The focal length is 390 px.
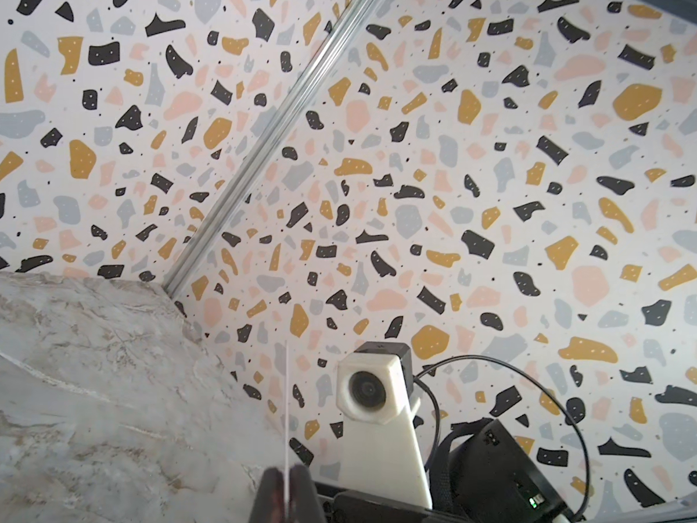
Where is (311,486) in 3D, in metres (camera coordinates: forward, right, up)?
(0.084, -0.009, -0.046)

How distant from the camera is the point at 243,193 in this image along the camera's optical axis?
0.835 metres

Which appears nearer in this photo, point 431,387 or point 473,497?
point 473,497

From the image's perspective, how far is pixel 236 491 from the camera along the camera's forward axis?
0.510 meters

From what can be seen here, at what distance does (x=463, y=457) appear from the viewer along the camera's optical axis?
283mm

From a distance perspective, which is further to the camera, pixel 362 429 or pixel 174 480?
pixel 174 480

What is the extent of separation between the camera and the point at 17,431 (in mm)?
342

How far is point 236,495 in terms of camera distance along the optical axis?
50.5 centimetres

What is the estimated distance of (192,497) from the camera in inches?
17.63

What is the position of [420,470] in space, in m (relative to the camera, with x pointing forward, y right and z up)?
(0.219, 0.037, -0.106)

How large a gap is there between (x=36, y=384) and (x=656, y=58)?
988mm

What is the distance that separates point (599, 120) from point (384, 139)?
341mm

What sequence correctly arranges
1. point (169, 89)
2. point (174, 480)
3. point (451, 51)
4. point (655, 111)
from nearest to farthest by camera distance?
point (174, 480) < point (169, 89) < point (655, 111) < point (451, 51)

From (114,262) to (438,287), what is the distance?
23.85 inches

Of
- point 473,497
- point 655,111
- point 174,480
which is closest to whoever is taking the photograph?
point 473,497

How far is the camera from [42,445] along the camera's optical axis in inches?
13.84

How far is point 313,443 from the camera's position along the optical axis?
0.763m

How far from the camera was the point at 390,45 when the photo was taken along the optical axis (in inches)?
31.58

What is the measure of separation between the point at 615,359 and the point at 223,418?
61.7cm

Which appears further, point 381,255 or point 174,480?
point 381,255

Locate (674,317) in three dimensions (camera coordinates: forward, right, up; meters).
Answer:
(0.667, 0.470, -0.078)

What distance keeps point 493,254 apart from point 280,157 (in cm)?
44.9

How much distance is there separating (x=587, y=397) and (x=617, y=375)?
0.052 metres
